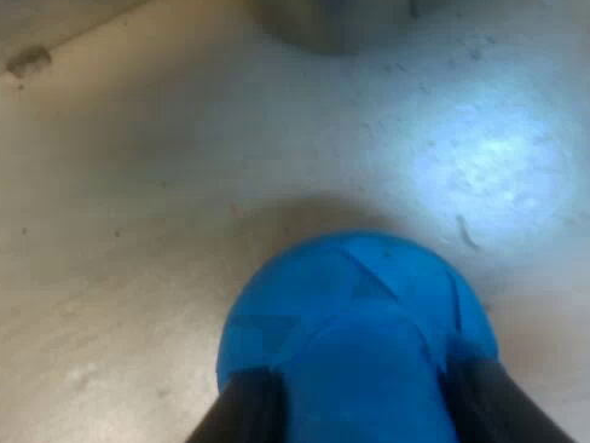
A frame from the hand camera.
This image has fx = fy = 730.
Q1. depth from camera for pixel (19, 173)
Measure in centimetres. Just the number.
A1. 15.7

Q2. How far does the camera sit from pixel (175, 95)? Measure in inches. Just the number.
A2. 6.1

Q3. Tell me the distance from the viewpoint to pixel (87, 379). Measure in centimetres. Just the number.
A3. 16.4

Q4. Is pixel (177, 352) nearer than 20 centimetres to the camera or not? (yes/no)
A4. Yes.

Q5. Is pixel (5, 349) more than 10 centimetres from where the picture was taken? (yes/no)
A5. Yes.

